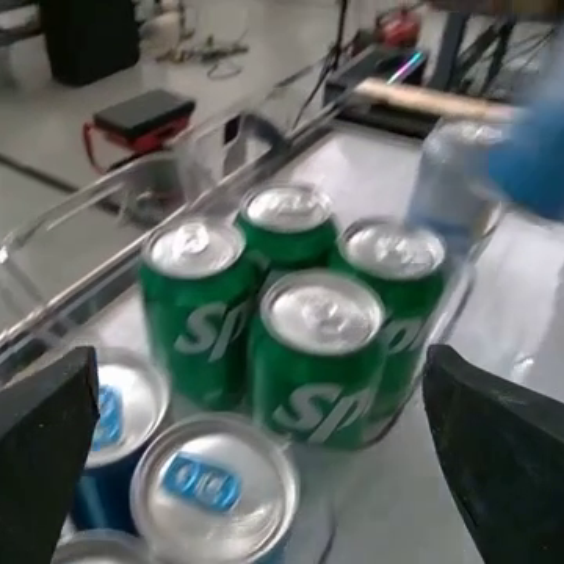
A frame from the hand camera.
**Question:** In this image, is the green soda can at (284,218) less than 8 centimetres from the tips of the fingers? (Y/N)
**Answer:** N.

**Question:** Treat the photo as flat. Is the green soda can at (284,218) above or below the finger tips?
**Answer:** Above.

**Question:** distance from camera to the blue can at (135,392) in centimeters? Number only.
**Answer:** 18.8

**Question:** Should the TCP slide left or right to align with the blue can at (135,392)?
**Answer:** left

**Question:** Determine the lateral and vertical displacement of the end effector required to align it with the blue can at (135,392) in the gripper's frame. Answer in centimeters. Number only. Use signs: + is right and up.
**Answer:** (-4.0, -4.6)

